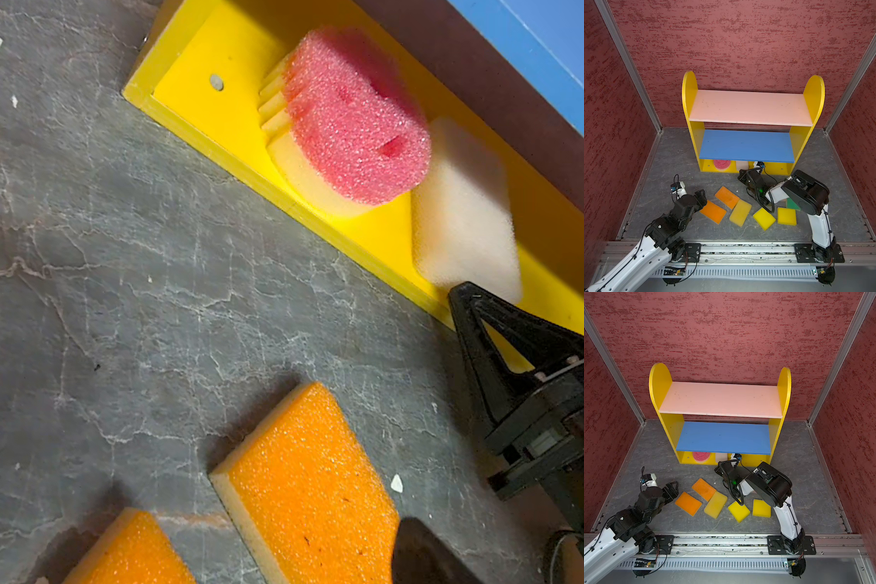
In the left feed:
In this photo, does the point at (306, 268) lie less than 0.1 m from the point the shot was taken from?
no
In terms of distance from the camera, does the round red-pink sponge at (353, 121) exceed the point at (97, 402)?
yes
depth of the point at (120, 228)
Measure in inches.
9 in
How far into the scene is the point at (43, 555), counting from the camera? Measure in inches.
7 in
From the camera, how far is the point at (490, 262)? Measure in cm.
36 cm
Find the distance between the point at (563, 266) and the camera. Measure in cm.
49 cm
